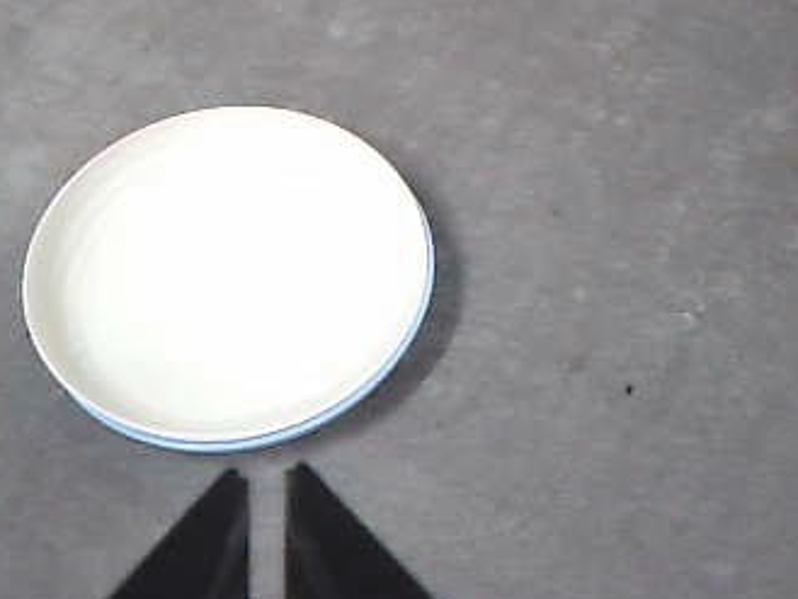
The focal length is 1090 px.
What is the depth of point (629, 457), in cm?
46.8
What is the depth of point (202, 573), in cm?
9.5
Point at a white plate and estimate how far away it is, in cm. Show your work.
Location: (229, 270)
Endpoints: (91, 414), (362, 143)
Apparent span = √((362 - 91)² + (414 - 143)²) = 383 px
Real span ≈ 20.0 cm
Depth = focal length × real span / apparent span = 1090 × 20.0 / 383 = 56.9 cm
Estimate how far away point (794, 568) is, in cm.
42.9
